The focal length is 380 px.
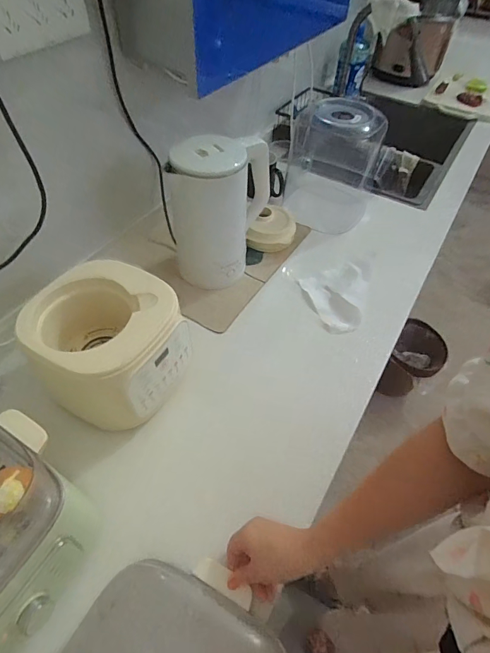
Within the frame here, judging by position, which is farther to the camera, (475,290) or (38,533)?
(475,290)

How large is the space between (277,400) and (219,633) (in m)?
0.323

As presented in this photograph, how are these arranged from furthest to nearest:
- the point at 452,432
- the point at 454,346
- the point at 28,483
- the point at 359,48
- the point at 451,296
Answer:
the point at 451,296 > the point at 454,346 > the point at 359,48 > the point at 28,483 > the point at 452,432

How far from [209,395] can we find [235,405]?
0.153 ft

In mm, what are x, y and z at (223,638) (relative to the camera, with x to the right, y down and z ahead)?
(-22, 331, 409)

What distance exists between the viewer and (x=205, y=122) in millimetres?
1425

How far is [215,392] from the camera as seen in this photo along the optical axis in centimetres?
63.7

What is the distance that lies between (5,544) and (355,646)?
59.7 cm

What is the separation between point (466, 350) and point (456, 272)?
2.500 ft

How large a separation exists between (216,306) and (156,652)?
0.525 meters

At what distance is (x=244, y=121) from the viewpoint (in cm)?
149.6

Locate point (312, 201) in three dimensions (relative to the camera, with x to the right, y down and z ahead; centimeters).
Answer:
(18.1, -33.2, 102.3)

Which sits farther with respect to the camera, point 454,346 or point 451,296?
point 451,296

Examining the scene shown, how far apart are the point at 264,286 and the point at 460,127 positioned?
1195mm

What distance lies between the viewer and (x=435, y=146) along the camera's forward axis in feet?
4.727

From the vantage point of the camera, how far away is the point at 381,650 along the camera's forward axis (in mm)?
556

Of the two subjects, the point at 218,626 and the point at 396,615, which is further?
the point at 396,615

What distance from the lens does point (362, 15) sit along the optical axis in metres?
1.165

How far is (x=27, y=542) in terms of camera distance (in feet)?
1.356

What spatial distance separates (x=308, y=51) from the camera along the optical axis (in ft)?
3.994

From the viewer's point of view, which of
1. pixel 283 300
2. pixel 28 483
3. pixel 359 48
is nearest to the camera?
pixel 28 483

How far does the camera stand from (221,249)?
2.614 ft

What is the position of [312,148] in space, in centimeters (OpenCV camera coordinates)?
(17.6, -46.5, 100.7)
